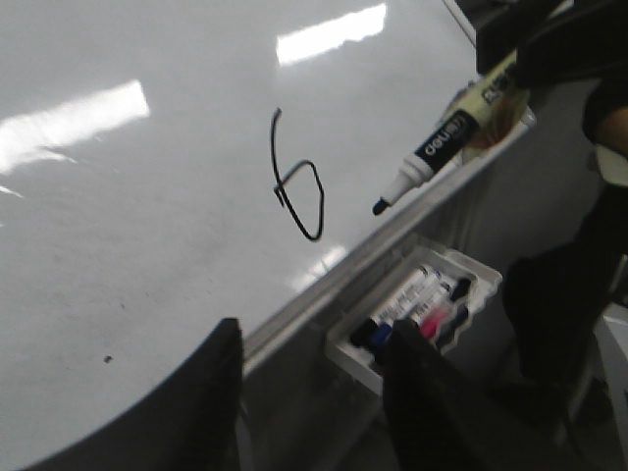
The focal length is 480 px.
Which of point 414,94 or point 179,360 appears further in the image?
point 414,94

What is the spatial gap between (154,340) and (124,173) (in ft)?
0.33

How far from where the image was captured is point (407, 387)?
0.09 meters

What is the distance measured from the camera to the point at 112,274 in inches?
10.53

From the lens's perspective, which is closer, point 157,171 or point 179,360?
point 179,360

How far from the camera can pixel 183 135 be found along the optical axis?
31.7 cm

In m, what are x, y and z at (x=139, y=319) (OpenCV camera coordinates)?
(-0.096, 0.057, 0.267)

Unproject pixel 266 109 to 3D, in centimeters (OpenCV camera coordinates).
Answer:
(-3.6, -7.9, 36.1)

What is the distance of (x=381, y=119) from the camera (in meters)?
0.43

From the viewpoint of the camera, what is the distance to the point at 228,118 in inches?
13.39

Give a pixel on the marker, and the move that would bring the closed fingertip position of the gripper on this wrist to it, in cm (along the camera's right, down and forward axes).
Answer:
(437, 147), offset (5.1, -6.1, 8.4)

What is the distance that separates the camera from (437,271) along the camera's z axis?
58.9 cm

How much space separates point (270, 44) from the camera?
38.1 centimetres

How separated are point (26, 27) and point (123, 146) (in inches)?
3.43

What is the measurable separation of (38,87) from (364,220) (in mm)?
235

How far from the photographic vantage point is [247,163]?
0.34 m

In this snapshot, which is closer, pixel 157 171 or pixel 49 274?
pixel 49 274

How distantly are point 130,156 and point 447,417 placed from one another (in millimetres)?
265
